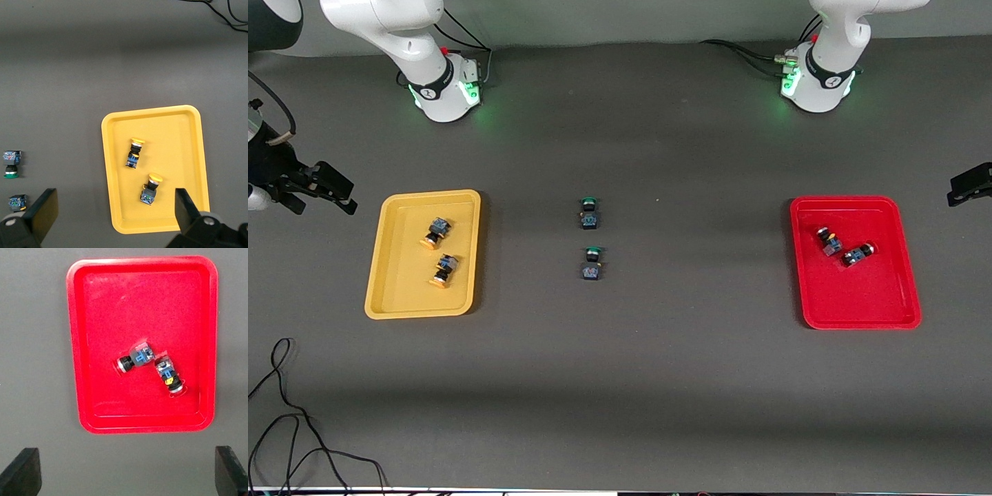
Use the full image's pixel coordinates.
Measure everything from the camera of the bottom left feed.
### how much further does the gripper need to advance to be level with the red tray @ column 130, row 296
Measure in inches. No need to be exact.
16 inches

